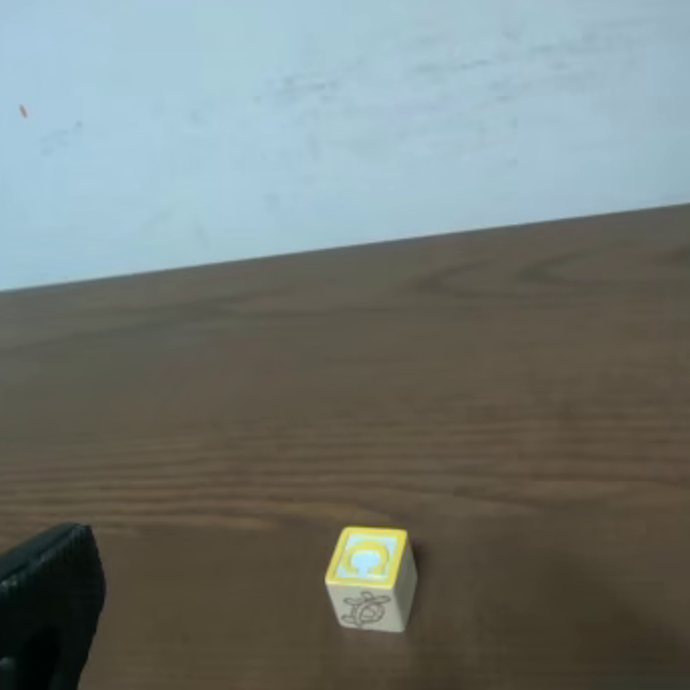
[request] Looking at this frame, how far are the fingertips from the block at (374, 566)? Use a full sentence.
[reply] The distance separating the block at (374, 566) from the fingertips is 18 cm.
